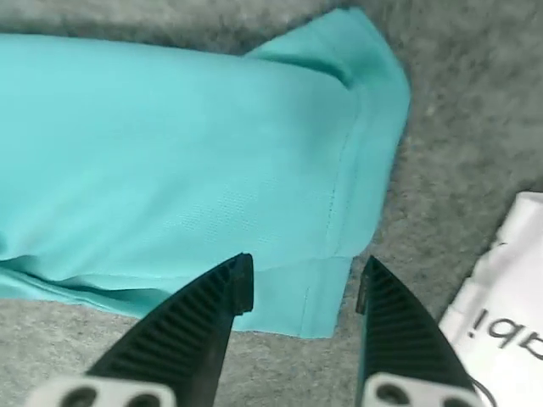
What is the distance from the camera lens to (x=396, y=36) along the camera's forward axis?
0.14 m

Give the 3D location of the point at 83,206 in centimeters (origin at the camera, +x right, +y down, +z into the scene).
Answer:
(-8.6, 0.3, 18.0)

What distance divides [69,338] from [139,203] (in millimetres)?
119

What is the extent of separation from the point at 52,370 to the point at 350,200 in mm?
224

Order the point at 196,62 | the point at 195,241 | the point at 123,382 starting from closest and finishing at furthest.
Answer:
the point at 123,382 → the point at 196,62 → the point at 195,241

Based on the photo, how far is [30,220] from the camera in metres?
0.18

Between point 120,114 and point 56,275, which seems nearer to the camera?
point 120,114

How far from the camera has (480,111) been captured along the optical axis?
15.6 centimetres

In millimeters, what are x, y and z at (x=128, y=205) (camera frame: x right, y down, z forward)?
(-65, 2, 178)

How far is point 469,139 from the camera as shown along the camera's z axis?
0.16 m

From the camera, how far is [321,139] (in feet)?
0.54

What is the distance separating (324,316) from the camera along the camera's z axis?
0.22m

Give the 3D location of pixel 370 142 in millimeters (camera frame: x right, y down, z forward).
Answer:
(43, -25, 164)

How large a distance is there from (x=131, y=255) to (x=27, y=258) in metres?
0.06

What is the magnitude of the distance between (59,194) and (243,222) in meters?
0.09

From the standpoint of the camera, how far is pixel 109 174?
0.17m

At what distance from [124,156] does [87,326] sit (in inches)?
4.76

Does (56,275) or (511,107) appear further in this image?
(56,275)

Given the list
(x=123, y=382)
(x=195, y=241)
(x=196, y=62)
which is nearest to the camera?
(x=123, y=382)

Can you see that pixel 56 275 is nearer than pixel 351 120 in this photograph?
No

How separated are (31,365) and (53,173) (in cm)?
15.5

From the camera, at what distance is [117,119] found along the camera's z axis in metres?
0.16

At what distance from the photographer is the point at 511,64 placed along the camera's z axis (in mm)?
146
